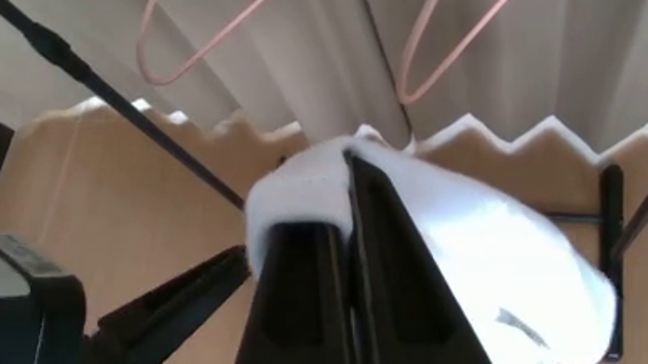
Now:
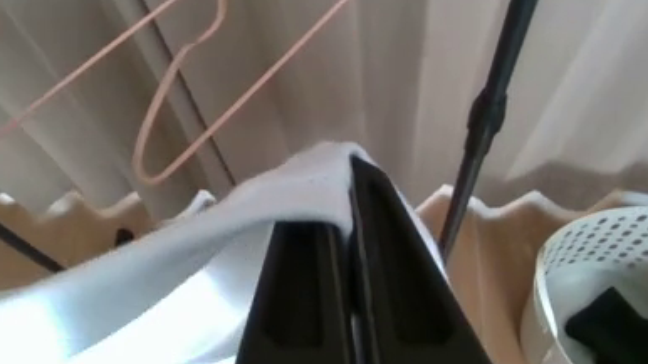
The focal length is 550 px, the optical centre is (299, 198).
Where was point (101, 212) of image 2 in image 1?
[263, 136]
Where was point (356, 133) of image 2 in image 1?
[550, 55]
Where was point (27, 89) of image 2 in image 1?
[203, 15]
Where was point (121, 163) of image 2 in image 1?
[288, 90]
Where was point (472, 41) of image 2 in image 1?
out of view
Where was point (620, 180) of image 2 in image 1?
out of view
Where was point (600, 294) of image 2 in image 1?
out of view
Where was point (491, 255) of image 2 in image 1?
out of view
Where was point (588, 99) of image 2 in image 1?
out of view
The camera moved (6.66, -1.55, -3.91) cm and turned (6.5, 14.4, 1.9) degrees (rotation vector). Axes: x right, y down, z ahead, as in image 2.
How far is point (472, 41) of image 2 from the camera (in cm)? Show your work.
Match in image 1: out of view, so can't triangulate
Depth by eye ≈ 85.9 cm
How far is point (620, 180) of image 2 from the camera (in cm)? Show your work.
Match in image 1: out of view, so can't triangulate
Depth by eye ≈ 120.4 cm
